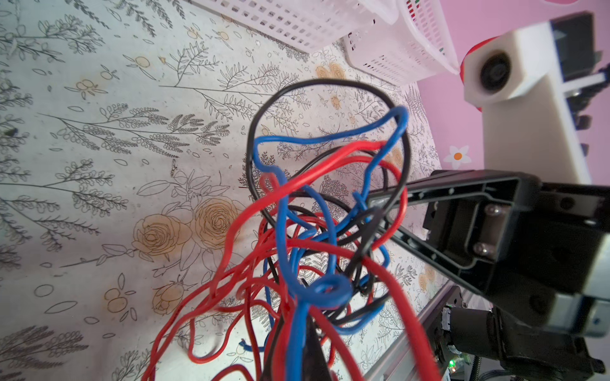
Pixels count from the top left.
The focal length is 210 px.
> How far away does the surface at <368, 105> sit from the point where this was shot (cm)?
37.4cm.
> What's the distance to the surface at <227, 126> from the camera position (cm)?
19.3cm.
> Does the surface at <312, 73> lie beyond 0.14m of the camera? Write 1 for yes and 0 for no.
1
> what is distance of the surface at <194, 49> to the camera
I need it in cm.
18.9cm.
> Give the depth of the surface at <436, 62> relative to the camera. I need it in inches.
13.1in.
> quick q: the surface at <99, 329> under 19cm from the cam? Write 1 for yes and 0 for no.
1
